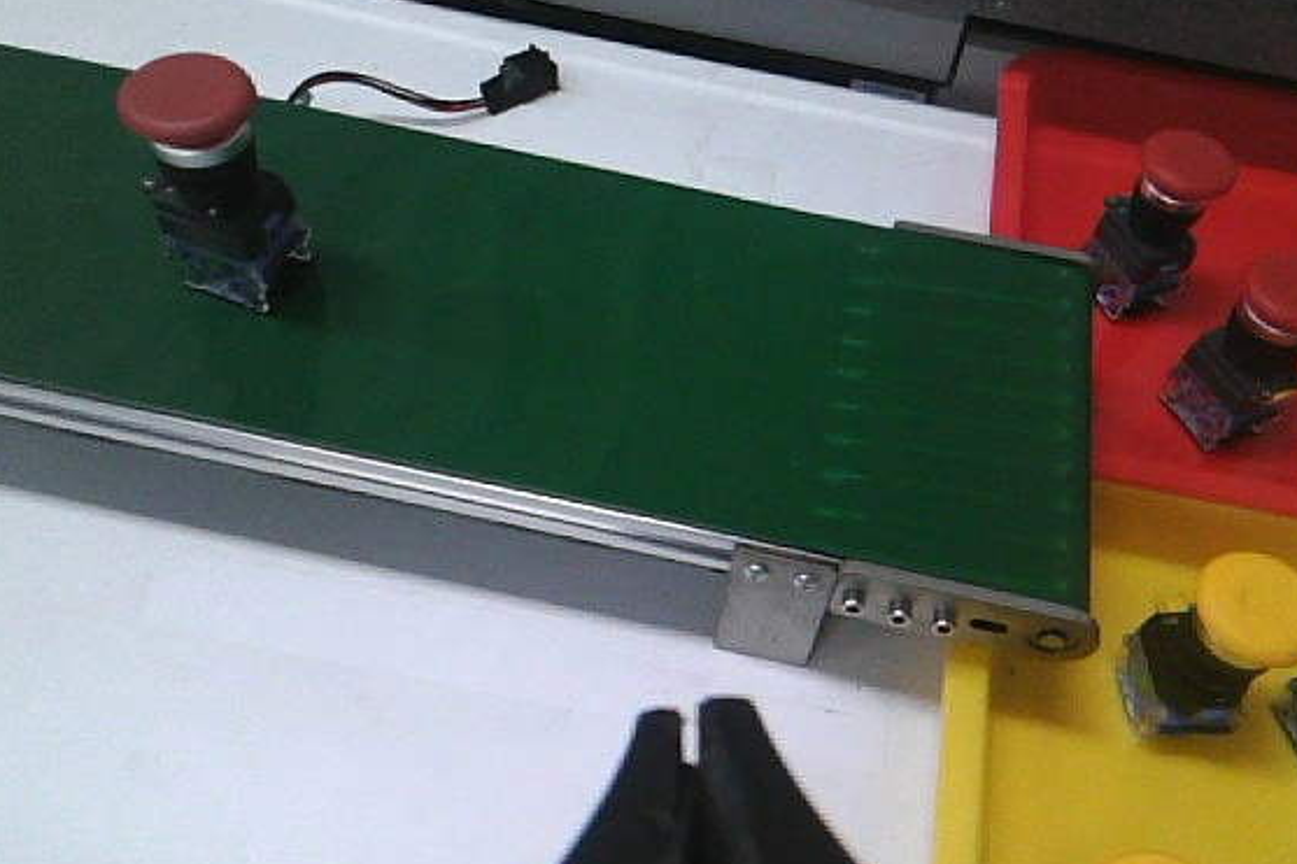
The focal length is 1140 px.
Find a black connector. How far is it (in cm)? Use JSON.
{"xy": [532, 75], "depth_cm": 55.7}
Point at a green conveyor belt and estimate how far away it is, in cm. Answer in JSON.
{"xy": [820, 385], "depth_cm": 38.7}
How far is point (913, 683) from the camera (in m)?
0.406
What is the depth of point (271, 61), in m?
0.563
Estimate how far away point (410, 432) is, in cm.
36.4
